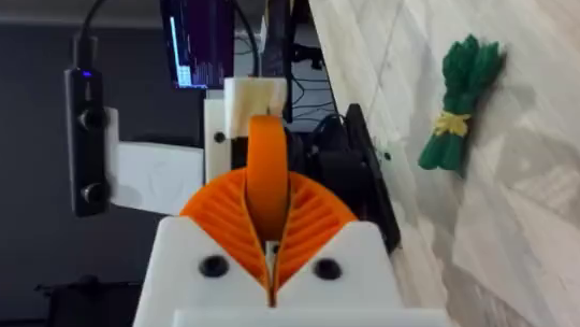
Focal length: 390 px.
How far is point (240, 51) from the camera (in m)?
2.358
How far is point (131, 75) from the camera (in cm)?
246.8
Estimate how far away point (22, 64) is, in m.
2.389
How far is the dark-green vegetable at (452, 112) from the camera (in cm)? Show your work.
Real size ≈ 9.9 cm
Endpoints: (430, 169), (480, 42)
Size in the image = √((480 - 430)² + (169 - 42)²) = 136 px
Distance = focal length · real size / size in the image = 390 · 9.9 / 136 = 28.4 cm
